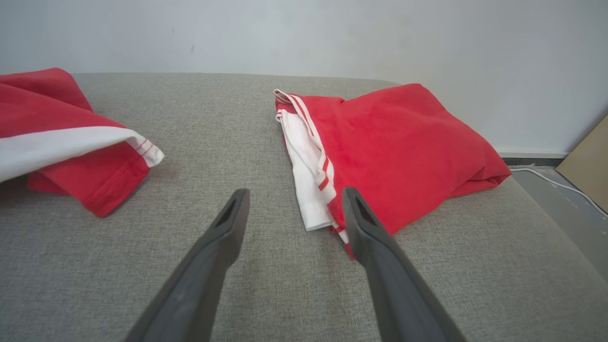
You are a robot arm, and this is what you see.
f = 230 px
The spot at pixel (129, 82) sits 323 millimetres from the camera.
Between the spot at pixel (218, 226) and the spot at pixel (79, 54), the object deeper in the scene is the spot at pixel (79, 54).
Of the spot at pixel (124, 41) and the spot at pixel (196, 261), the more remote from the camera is the spot at pixel (124, 41).
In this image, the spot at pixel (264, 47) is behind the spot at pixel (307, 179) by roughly 341 millimetres.
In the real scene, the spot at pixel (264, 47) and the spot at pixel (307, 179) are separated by 455 millimetres, point to point.
